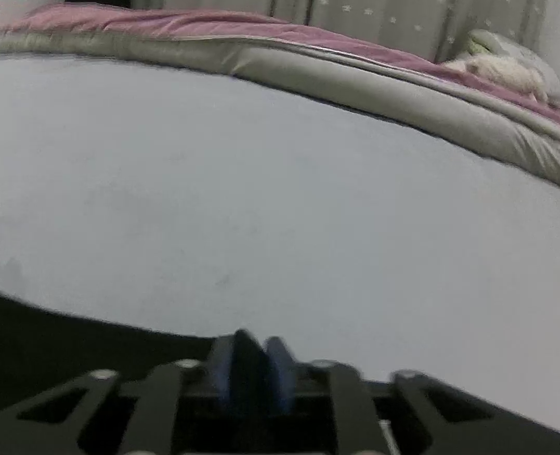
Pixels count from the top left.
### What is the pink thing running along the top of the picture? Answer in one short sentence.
It is a piece of pink cloth.

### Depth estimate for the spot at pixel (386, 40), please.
The camera is 1785 mm from the spot at pixel (386, 40).

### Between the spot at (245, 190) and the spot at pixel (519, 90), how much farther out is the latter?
Just about 344 mm.

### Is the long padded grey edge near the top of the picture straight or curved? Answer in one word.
Curved

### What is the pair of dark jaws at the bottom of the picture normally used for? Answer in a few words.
Gripping and picking things up

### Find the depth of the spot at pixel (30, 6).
Approximately 1519 mm.

